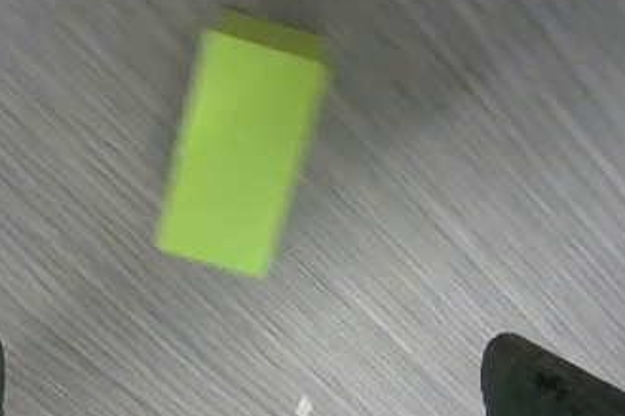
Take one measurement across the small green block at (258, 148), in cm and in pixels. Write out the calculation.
True span ≈ 2.7 cm
Endpoints: (179, 125), (303, 161)
Span in pixels = √((303 - 179)² + (161 - 125)²) = 129 px
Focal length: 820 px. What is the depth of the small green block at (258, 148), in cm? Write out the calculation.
Depth = focal length × true span / span in pixels = 820 × 2.7 / 129 = 17.2 cm
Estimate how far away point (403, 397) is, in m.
0.223
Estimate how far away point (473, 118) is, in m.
0.188
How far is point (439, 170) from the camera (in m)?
0.194
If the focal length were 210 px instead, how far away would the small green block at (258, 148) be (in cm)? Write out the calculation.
Depth = focal length × true span / span in pixels = 210 × 2.7 / 129 = 4.4 cm
